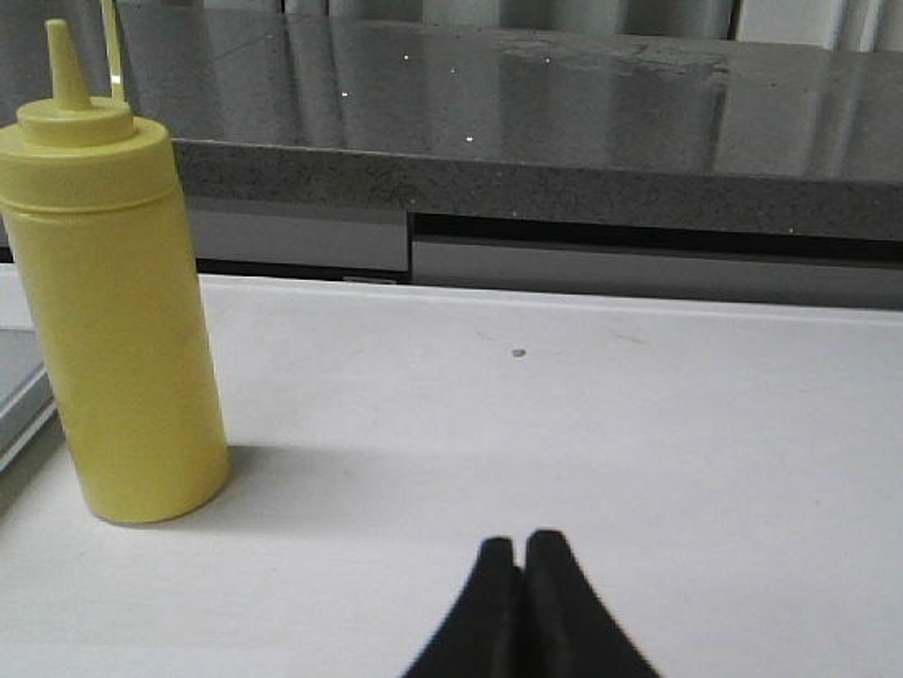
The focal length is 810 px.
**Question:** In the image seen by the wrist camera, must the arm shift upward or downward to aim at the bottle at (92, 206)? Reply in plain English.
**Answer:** It has to go up to point at the bottle at (92, 206).

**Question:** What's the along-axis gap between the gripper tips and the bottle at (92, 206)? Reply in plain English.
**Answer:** Close to 0.190 m.

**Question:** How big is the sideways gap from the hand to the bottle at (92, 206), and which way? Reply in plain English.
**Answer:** From here, 0.154 m left.

